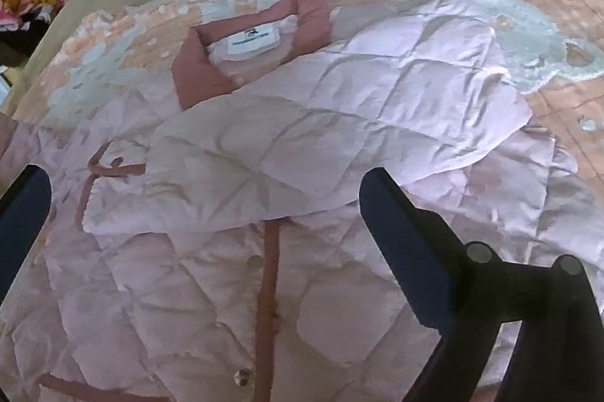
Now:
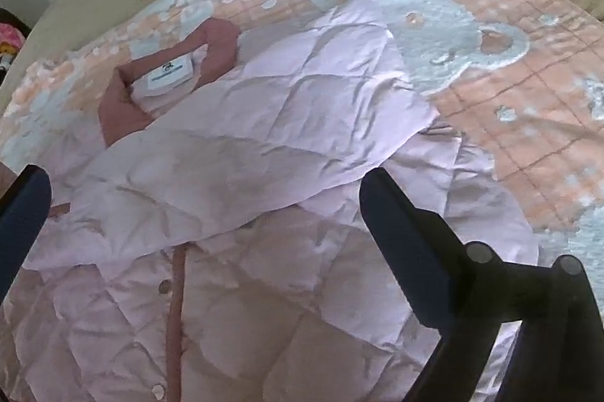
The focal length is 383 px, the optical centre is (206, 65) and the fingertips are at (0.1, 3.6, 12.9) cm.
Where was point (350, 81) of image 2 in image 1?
[461, 70]
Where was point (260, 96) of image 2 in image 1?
[368, 73]
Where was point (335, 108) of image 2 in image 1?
[448, 95]
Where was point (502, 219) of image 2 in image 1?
[592, 216]
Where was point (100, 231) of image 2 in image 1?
[184, 197]
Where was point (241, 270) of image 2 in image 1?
[344, 249]
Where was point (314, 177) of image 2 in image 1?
[427, 160]
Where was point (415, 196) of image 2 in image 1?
[519, 188]
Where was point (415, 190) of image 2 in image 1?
[519, 181]
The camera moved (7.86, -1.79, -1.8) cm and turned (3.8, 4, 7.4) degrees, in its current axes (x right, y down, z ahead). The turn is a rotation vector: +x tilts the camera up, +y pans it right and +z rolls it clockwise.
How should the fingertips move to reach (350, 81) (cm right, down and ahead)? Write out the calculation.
Match in image 1: (461, 70)
Lens distortion: too large to triangulate
Depth by eye: about 31.5 cm
Right of the camera: about 12.5 cm
Down from the camera: about 1.4 cm
From the fingertips = (right, down, depth) - fingertips = (12.5, 1.4, 31.5) - (0.1, 3.6, 12.9) = (12.4, -2.2, 18.6) cm
Is that point where the fingertips would close? no
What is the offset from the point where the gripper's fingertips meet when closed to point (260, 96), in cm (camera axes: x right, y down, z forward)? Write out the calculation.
Match in image 1: (368, 73)
Lens distortion: too large to triangulate
Depth by eye: about 36.7 cm
Right of the camera = (x - centre x) * depth / focal length = (260 - 206) * 36.7 / 383 = 5.2 cm
Down from the camera = (y - centre y) * depth / focal length = (96 - 65) * 36.7 / 383 = 3.0 cm
From the fingertips = (right, down, depth) - fingertips = (5.2, 3.0, 36.7) - (0.1, 3.6, 12.9) = (5.1, -0.6, 23.8) cm
Is that point where the fingertips would close? no
